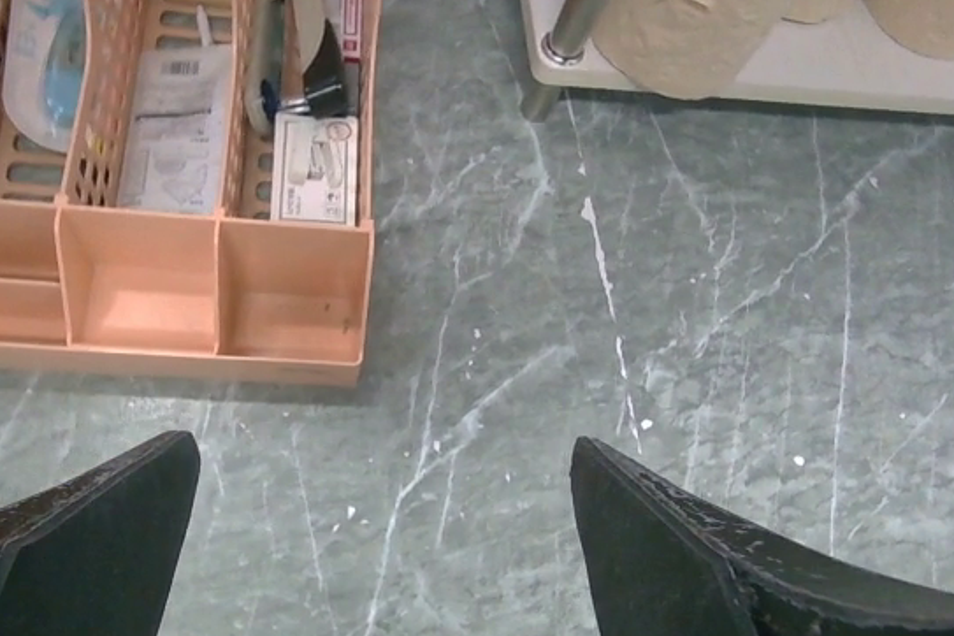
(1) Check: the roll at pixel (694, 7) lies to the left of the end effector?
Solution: no
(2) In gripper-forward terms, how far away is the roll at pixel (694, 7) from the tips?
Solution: Approximately 349 mm.
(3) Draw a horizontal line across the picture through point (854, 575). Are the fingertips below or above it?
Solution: Above.
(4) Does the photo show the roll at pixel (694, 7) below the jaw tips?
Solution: No.
